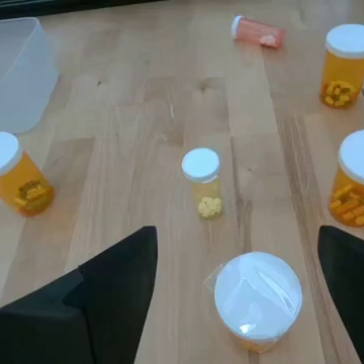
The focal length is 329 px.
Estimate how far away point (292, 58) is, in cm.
38.2
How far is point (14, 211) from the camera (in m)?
0.295
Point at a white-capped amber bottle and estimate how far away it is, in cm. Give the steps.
Position in the image: (258, 302)
Edges: (225, 263), (289, 328)
Size in the image = sqrt((289 - 225)^2 + (328 - 263)^2) = 91 px
True size ≈ 4.5 cm
Distance = focal length * true size / size in the image = 329 * 4.5 / 91 = 16.3 cm
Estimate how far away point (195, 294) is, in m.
0.235
